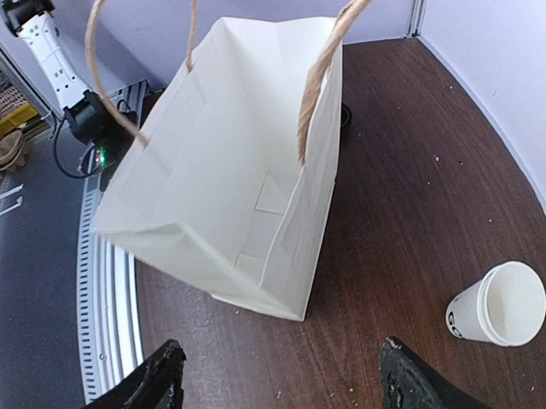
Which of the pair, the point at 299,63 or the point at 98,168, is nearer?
the point at 299,63

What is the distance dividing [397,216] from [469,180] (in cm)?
15.8

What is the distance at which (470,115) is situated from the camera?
475 millimetres

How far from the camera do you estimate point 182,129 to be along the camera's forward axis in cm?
20.7

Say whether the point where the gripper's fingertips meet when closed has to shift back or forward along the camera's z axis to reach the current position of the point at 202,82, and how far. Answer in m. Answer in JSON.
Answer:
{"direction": "forward", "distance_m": 0.128}

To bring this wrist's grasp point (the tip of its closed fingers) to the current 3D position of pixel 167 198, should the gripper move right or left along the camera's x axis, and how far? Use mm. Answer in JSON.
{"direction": "left", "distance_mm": 83}

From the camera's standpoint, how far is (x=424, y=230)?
387mm

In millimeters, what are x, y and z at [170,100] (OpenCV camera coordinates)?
(-77, -74, 190)

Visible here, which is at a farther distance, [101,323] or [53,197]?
[53,197]

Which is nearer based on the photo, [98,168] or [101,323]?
[101,323]

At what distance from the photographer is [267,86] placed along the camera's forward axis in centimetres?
27.7

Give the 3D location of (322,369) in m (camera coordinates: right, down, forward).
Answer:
(0.058, 0.211, 0.321)

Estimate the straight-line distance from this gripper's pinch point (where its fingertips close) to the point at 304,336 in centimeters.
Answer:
28.0

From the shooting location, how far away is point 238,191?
0.344 meters

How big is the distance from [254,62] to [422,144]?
0.343 metres

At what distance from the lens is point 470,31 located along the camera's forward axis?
44.8cm

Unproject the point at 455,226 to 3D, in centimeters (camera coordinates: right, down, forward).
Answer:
(27.0, 3.6, 38.2)

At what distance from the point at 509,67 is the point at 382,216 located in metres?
0.398

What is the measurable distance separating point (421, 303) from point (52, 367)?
0.604 m

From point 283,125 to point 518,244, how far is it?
1.356 ft

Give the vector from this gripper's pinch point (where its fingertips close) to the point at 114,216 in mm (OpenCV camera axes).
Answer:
(-100, -46, 64)

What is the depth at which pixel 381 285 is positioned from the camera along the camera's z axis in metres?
0.361

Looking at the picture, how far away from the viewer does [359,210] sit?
41.5 centimetres

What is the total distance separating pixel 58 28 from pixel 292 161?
23.64 inches

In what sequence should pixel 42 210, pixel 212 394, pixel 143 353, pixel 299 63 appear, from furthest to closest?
pixel 42 210 → pixel 143 353 → pixel 212 394 → pixel 299 63

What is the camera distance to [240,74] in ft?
0.887

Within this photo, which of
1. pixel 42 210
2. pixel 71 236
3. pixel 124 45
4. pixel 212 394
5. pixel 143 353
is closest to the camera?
pixel 212 394
